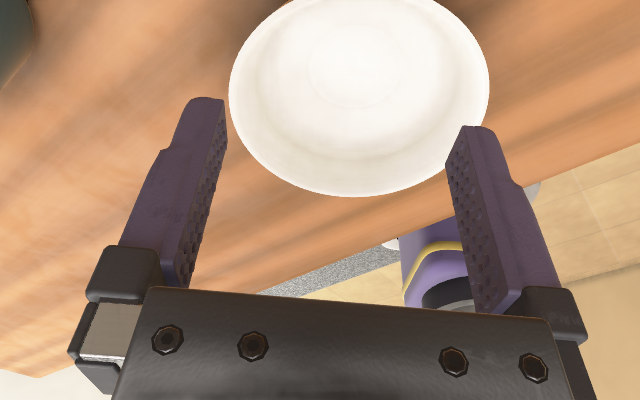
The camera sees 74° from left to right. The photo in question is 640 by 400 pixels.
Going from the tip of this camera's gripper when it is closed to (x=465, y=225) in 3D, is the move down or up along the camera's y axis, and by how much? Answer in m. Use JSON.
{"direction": "down", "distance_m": 0.027}

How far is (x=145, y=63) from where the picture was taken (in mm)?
216

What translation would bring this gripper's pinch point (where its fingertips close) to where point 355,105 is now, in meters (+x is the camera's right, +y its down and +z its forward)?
(0.012, -0.029, 0.094)

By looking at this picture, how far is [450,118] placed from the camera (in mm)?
200

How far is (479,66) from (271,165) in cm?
10.3

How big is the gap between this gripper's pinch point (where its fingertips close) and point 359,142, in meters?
0.104

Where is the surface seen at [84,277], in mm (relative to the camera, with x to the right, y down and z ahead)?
(-219, 72, 393)

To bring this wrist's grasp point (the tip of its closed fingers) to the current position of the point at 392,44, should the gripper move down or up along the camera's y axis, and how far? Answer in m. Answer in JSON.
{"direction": "up", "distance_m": 0.052}

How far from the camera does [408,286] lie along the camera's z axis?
1.854ft

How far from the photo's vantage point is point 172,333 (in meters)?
0.065

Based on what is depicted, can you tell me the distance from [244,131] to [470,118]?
3.98 inches

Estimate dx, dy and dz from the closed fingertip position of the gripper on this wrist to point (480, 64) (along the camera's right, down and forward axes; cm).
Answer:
(5.5, -3.1, 3.3)

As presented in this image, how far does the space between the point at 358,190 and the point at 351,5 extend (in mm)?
89

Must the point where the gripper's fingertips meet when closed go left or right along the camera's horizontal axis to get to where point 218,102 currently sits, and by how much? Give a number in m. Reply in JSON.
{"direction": "left", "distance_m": 0.035}

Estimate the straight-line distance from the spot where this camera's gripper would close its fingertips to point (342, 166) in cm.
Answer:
10.0

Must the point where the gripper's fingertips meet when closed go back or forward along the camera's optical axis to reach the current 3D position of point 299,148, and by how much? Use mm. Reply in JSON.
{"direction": "forward", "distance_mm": 95}

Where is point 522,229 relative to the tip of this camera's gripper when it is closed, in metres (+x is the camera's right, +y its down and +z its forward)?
(0.041, 0.027, -0.030)

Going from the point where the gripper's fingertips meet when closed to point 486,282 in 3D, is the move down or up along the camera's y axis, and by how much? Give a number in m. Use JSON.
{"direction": "down", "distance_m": 0.039}

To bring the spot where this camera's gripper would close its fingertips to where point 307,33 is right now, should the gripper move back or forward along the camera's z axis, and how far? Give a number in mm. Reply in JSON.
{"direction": "forward", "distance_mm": 61}

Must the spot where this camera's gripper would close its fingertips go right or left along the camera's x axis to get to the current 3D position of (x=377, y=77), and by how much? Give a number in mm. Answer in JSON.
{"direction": "right", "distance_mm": 22}
